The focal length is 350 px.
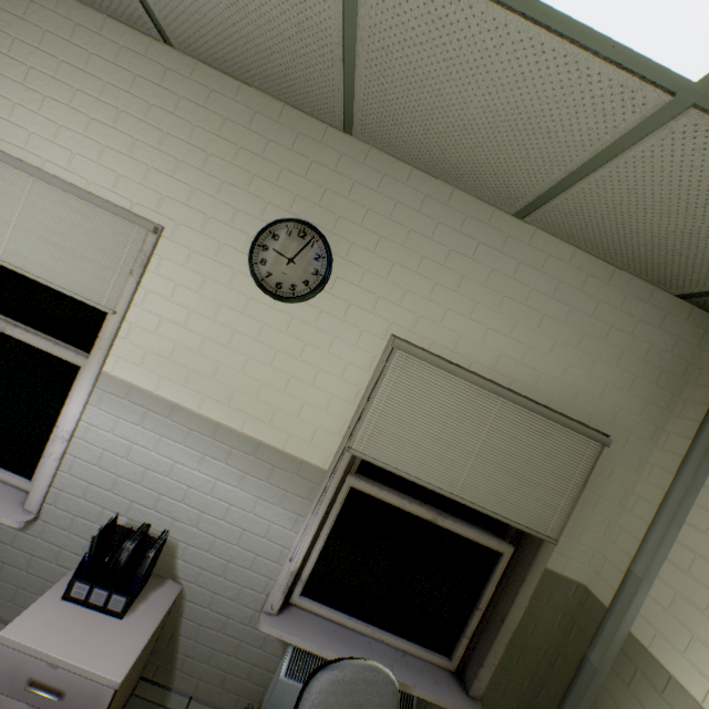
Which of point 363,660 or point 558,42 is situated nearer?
point 558,42

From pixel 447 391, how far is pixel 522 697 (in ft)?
6.17

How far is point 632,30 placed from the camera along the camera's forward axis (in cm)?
86

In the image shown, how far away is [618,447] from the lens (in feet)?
6.63

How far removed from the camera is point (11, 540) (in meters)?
1.95

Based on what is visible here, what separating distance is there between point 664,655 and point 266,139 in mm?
3097

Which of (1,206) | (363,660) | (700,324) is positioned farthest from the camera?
(700,324)

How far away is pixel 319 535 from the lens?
2090 millimetres

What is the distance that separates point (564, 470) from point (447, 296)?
1159 mm

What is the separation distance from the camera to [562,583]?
205 cm

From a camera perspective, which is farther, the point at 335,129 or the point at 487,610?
the point at 487,610

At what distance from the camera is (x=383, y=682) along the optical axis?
138 centimetres

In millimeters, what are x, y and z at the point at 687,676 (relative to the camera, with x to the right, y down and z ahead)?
(1376, 1330, 1465)

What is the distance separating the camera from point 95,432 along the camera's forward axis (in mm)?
1933

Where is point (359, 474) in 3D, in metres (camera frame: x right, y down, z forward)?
(0.03, 0.73, 2.15)

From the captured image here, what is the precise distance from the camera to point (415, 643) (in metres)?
2.18

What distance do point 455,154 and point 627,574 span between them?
2.25 meters

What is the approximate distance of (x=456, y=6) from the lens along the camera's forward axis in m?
0.99

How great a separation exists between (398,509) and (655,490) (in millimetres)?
1395

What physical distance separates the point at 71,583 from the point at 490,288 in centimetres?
250

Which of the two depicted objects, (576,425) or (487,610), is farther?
(487,610)

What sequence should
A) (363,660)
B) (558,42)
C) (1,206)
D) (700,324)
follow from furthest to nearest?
(700,324)
(1,206)
(363,660)
(558,42)

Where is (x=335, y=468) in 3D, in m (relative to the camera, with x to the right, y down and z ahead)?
(-0.11, 0.62, 1.93)
